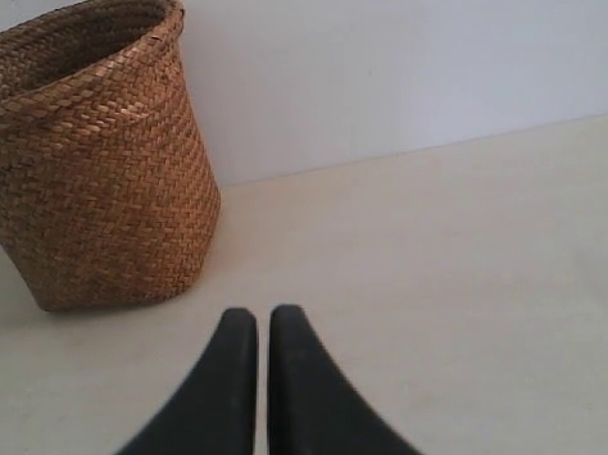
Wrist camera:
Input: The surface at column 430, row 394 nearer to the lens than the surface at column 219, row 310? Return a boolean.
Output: True
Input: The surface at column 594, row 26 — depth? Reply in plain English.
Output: Roughly 64.0 centimetres.
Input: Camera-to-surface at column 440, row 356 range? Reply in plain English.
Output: Its depth is about 46.9 centimetres.
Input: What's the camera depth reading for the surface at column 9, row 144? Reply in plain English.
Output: Around 45.7 centimetres.
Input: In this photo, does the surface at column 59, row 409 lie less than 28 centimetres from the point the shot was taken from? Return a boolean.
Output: False
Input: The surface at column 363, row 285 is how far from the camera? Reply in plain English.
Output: It's about 55.6 centimetres away.
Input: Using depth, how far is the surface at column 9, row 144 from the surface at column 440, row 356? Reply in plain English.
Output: Straight line: 35.1 centimetres.
